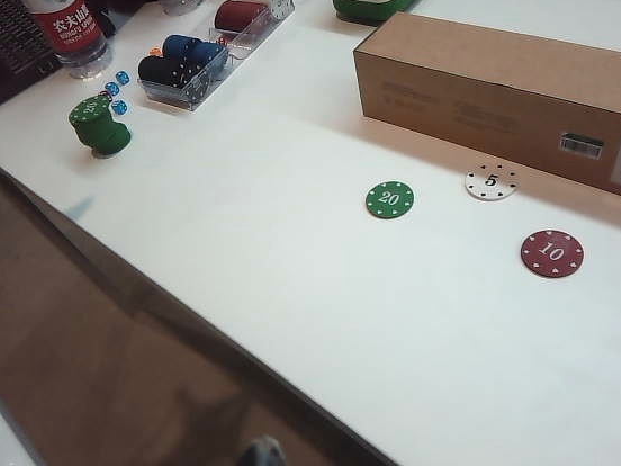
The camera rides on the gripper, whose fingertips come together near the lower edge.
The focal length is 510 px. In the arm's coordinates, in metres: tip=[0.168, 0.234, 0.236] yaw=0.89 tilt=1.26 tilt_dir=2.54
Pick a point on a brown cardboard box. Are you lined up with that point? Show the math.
Brown cardboard box: pixel (507, 87)
Spot straight below the gripper: below the image
Error right in the image ≈ 0.111 m
Error up in the image ≈ 0.292 m
Image right, in the arm's axes = (cos(yaw), sin(yaw)) = (cos(0.89), sin(0.89)) = (0.629, 0.777)
Image up, in the arm's axes = (-sin(yaw), cos(yaw)) = (-0.777, 0.629)
Move = error right × image right + error up × image up = 0.111 × (0.629, 0.777) + 0.292 × (-0.777, 0.629) = (-0.157, 0.270) m
New position = tip + move = (0.168, 0.234) + (-0.157, 0.270) = (0.011, 0.504) m
Distance to move = √((-0.157)² + 0.270²) = 0.312 m
Lined up (within 0.02 m)? 0.312 ≥ 0.02, so no
